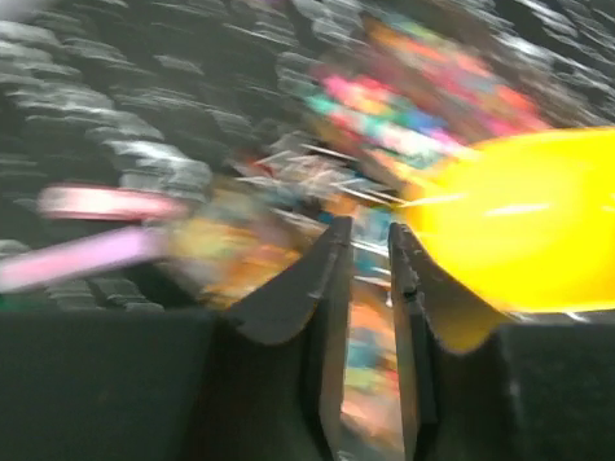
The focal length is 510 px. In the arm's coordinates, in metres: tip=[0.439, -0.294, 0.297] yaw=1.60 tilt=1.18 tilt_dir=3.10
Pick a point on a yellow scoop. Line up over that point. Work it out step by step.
Yellow scoop: at (580, 219)
Going straight down, the gripper lands at: (311, 297)
Error right in the picture ≈ 0.070 m
Error up in the picture ≈ 0.010 m
Picture right, in the arm's axes = (cos(yaw), sin(yaw)) = (cos(1.60), sin(1.60)) = (-0.029, 1.000)
Picture up, in the arm's axes = (-sin(yaw), cos(yaw)) = (-1.000, -0.029)
Move = error right × picture right + error up × picture up = 0.070 × (-0.029, 1.000) + 0.010 × (-1.000, -0.029) = (-0.012, 0.070) m
New position = tip + move = (0.439, -0.294) + (-0.012, 0.070) = (0.427, -0.224) m
Distance to move = √((-0.012)² + 0.070²) = 0.071 m
Already lined up (within 0.02 m)? 0.071 ≥ 0.02, so no
